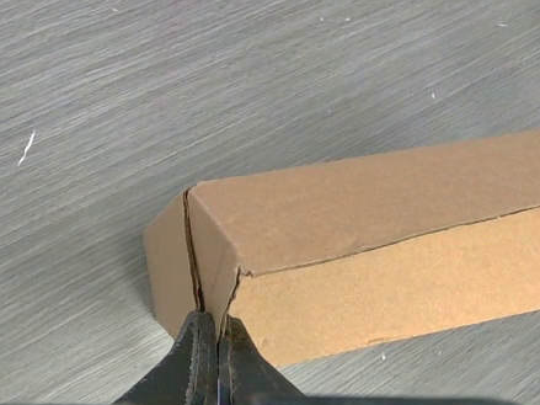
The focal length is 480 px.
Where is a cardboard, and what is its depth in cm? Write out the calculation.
Position in the image: (476, 246)
Endpoints: (377, 156), (406, 337)
Size in the image = sqrt((406 - 377)^2 + (337 - 156)^2) = 183 px
Real size ≈ 6.5 cm
Distance from the camera = focal length * real size / size in the image = 480 * 6.5 / 183 = 17.0 cm
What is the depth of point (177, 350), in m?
0.11
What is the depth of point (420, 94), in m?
0.38
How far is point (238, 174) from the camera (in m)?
0.34
